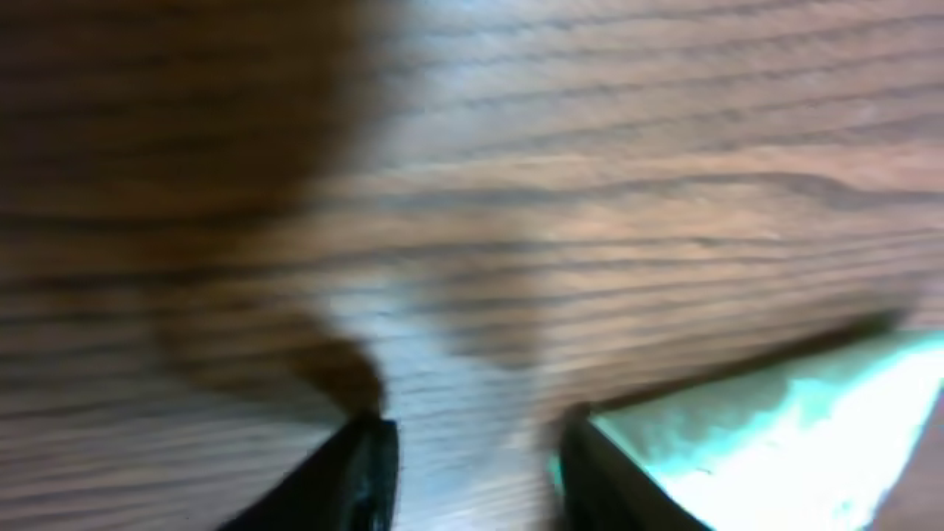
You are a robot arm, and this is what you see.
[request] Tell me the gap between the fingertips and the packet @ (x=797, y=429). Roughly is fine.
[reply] 0.09 meters
